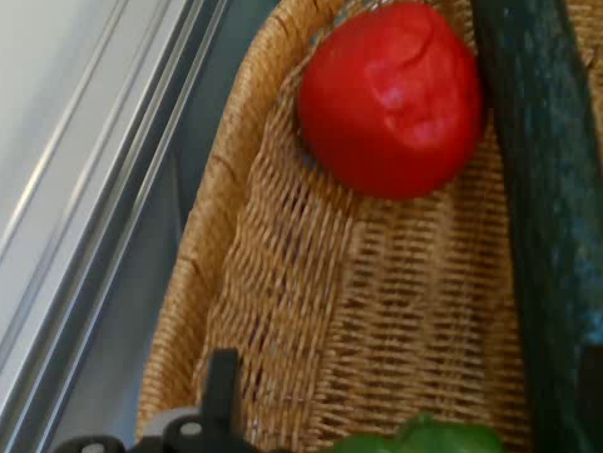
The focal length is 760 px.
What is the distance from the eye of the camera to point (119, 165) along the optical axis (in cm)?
44.8

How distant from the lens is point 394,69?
301 mm

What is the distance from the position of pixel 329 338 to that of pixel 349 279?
0.03 metres

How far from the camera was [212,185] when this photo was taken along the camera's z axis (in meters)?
0.29

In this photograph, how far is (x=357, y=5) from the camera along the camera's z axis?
13.90 inches

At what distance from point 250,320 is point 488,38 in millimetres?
145

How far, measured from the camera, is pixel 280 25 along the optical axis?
0.33 metres

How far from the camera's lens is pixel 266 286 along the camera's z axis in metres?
0.32

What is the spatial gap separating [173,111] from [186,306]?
246mm

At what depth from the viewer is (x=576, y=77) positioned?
0.28 metres

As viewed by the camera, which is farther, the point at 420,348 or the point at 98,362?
the point at 98,362

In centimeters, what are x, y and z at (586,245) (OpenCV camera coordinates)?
(9.6, 0.6, 26.4)

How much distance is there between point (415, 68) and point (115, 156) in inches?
8.23

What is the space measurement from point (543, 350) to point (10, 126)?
0.33 metres

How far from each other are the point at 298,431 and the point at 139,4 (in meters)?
0.32

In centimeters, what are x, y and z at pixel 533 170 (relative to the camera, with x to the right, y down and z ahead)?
(8.3, -2.0, 27.8)

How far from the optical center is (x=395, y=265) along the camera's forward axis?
33.8 cm

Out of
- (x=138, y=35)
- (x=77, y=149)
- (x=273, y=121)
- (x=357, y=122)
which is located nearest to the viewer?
(x=357, y=122)

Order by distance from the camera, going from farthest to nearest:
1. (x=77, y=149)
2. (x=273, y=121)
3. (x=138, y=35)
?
1. (x=138, y=35)
2. (x=77, y=149)
3. (x=273, y=121)

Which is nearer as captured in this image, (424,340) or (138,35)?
(424,340)

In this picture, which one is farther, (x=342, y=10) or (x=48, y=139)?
(x=48, y=139)

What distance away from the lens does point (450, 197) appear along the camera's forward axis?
13.75 inches

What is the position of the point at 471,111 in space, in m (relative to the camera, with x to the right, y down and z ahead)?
(0.067, -0.046, 0.307)
